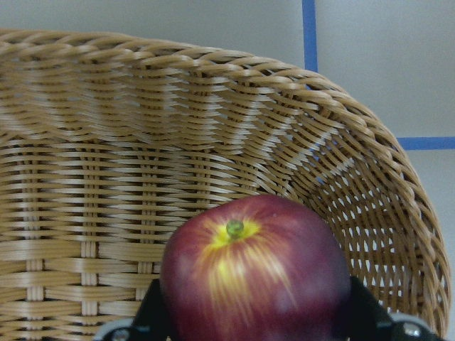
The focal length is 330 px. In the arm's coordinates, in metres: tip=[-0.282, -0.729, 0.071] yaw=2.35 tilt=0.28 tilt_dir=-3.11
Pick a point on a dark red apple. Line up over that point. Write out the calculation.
Dark red apple: at (256, 280)
Going straight down, the gripper lands at: (253, 290)
Gap right in the picture ≈ -0.009 m
Gap up in the picture ≈ 0.013 m
Picture right, in the arm's axes = (cos(yaw), sin(yaw)) = (cos(2.35), sin(2.35)) = (-0.703, 0.711)
Picture up, in the arm's axes = (-sin(yaw), cos(yaw)) = (-0.711, -0.703)
Move = gap right × picture right + gap up × picture up = -0.009 × (-0.703, 0.711) + 0.013 × (-0.711, -0.703) = (-0.003, -0.016) m
New position = tip + move = (-0.282, -0.729) + (-0.003, -0.016) = (-0.285, -0.745) m
Length of the move = √((-0.003)² + (-0.016)²) = 0.016 m
Lined up to begin with (within 0.02 m)? 0.016 < 0.02, so yes
